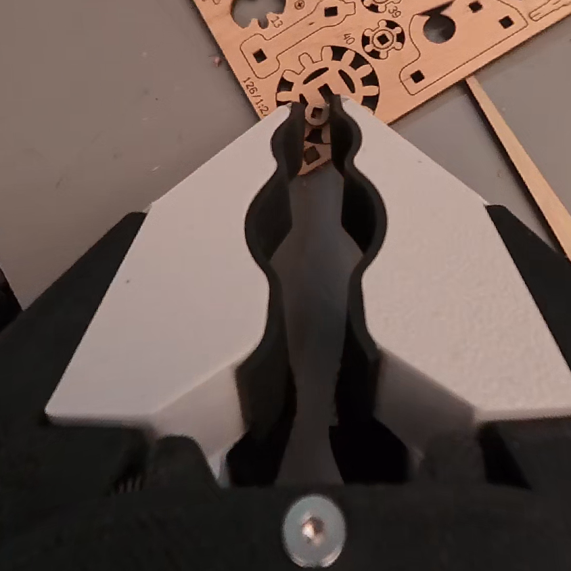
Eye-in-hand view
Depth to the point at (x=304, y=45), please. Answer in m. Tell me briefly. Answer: Looks like 0.152 m.
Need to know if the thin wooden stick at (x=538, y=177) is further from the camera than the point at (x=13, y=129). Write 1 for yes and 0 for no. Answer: 0
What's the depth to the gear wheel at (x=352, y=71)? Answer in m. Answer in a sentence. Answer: The gear wheel at (x=352, y=71) sits about 0.147 m away.
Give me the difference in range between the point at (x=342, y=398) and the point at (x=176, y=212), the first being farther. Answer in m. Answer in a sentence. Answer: The point at (x=342, y=398) sits 0.050 m further back.
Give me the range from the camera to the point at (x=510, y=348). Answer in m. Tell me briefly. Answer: 0.074 m, roughly.
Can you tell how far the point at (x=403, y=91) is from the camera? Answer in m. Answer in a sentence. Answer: I'd say 0.144 m.
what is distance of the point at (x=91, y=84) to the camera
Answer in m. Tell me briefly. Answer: Depth: 0.171 m.
